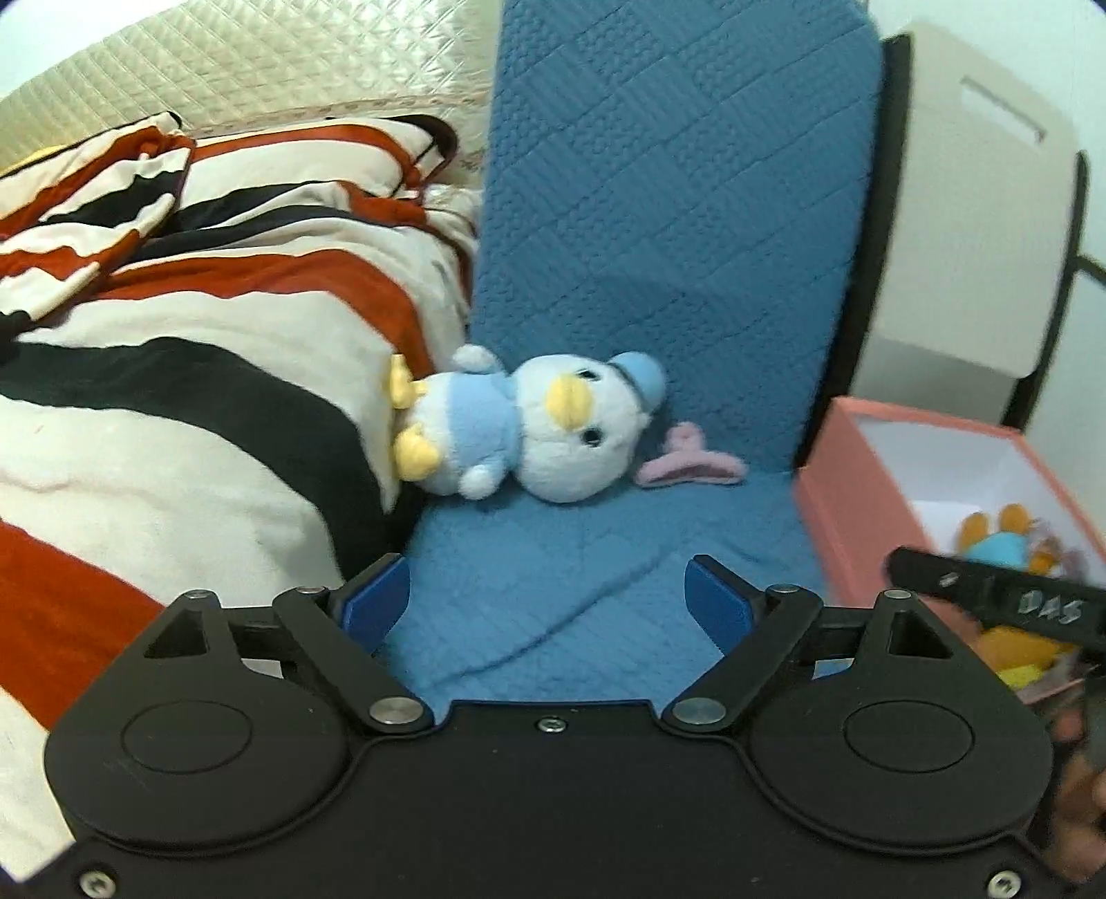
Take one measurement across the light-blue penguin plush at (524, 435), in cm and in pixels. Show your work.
Real span ≈ 11.6 cm
Endpoints: (522, 486), (528, 360)
Span in the image = √((528 - 522)² + (486 - 360)²) = 126 px
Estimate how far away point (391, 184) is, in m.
0.651
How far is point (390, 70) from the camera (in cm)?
72.4
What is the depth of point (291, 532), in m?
0.260
